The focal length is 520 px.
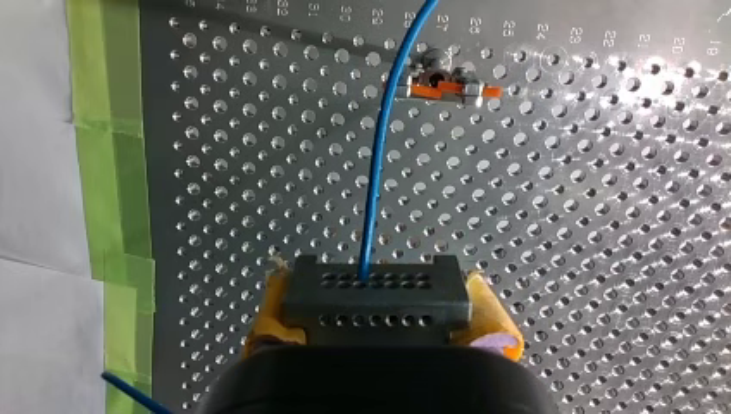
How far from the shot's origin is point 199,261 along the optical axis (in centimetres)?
39.1

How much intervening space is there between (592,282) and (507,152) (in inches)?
4.37

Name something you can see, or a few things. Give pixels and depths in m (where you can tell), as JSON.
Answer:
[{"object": "dark connector", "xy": [374, 287]}, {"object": "orange-tipped clip", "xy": [443, 83], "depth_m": 0.180}]

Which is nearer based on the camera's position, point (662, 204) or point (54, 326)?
point (662, 204)

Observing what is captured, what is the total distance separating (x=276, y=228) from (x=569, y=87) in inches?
8.56

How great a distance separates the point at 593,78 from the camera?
1.049ft

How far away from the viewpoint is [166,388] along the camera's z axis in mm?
433

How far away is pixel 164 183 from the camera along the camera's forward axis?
37.3 centimetres

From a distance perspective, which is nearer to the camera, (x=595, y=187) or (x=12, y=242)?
(x=595, y=187)

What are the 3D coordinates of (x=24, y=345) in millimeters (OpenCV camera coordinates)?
(-290, 105, 441)

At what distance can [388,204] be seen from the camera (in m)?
0.36

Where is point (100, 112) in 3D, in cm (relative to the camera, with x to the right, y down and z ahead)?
(-18.5, -7.5, 36.1)

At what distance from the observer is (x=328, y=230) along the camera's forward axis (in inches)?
14.69

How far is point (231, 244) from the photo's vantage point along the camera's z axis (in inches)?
15.07

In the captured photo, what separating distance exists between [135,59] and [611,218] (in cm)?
33.3

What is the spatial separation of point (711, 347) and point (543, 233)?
0.488 ft

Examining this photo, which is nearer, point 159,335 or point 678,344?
point 678,344

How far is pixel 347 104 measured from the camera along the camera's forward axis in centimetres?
34.1
